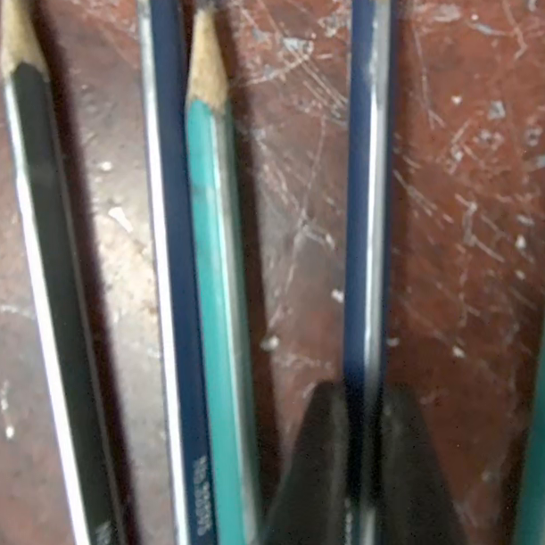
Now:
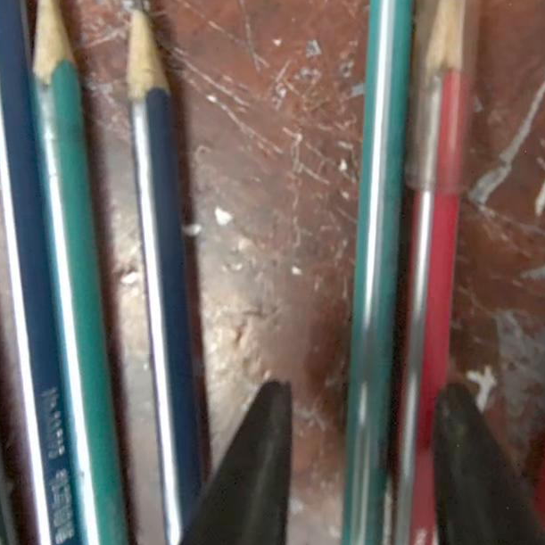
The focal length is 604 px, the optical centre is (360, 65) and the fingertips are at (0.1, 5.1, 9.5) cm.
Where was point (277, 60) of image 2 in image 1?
[455, 119]
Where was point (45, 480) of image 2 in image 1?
out of view
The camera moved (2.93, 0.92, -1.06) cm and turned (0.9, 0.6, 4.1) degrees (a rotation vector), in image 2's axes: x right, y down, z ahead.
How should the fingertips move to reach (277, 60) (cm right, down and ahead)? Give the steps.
Match in image 1: (455, 119)
Lens distortion: small
Without the rotation = (455, 119) rotated by (-0.9, -0.6, -4.1) degrees = (453, 122)
Disparity in x = 453 − 277 = 176 px
Pixels from centre = 453 − 360 = 93 px
Depth = (focal length × move right − pixels from centre × move ahead) ÷ disparity = (604 × 2.93 − 93 × (-1.06)) ÷ 176 = (1769.72 − (-98.58)) ÷ 176 = 1868.3 ÷ 176 = 10.6 cm
Right of the camera = (x − centre x) × depth ÷ focal length = (277 − 360) × 10.6 ÷ 604 = -1.5 cm
Down from the camera = (y − centre y) × depth ÷ focal length = (60 − 65) × 10.6 ÷ 604 = -0.1 cm
From the fingertips = (right, down, depth) − fingertips = (-1.5, -0.1, 10.6) − (0.1, 5.1, 9.5) = (-1.6, -5.2, 1.1) cm
Between the fingers? no
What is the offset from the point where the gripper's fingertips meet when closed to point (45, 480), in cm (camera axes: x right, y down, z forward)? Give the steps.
Match in image 1: out of view, so can't triangulate
Depth by eye ≈ 10.5 cm
Right of the camera ≈ -5.5 cm
Down from the camera ≈ 6.7 cm
From the fingertips = (right, down, depth) − fingertips = (-5.5, 6.7, 10.5) − (0.1, 5.1, 9.5) = (-5.6, 1.6, 1.0) cm
Between the fingers? no
